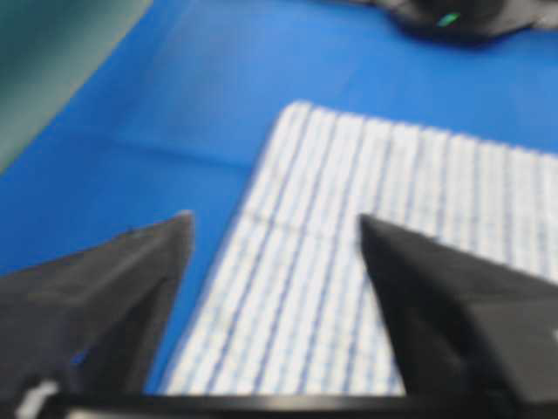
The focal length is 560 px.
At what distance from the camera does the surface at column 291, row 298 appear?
About 0.39 meters.
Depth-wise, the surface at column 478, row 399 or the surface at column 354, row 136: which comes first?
The surface at column 478, row 399.
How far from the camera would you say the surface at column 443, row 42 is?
About 0.65 meters.
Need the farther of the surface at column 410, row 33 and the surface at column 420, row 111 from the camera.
The surface at column 410, row 33.
